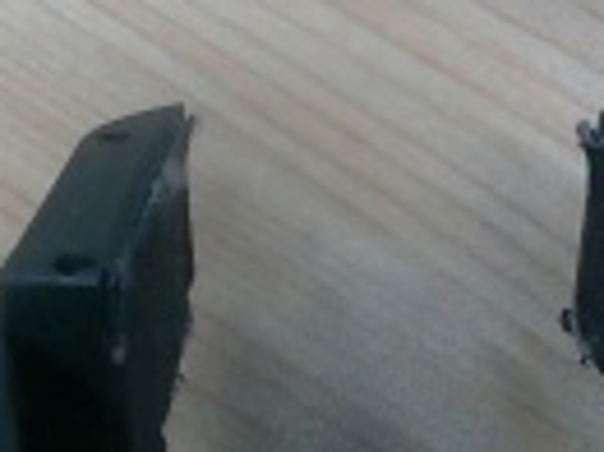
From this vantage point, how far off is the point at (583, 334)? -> 12.0 cm
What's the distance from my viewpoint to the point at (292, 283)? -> 12.3 cm
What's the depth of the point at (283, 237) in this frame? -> 12.6 cm
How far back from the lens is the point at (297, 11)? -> 14.3 cm
